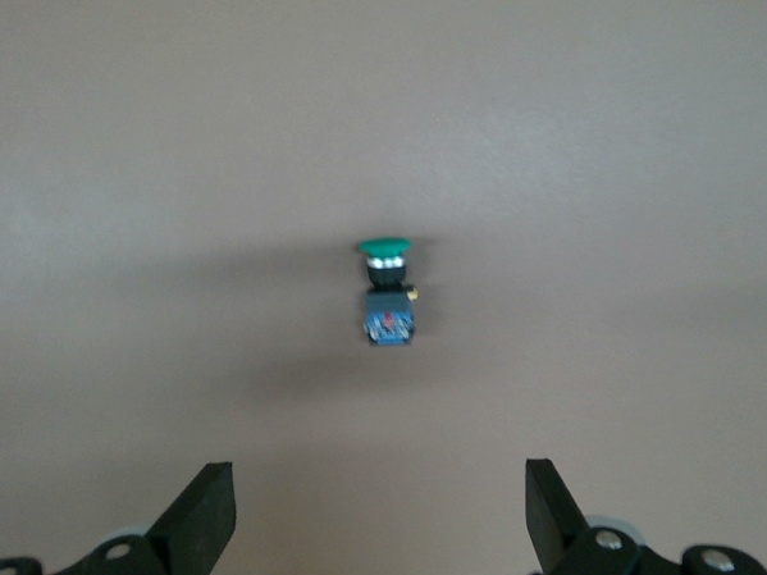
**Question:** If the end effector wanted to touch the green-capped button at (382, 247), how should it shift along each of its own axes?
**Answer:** Left: 0.4 inches, up: 2.6 inches, forward: 8.4 inches.

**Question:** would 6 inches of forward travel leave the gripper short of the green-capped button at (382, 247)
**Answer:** Yes.

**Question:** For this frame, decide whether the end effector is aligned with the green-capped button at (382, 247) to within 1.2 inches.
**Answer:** No.

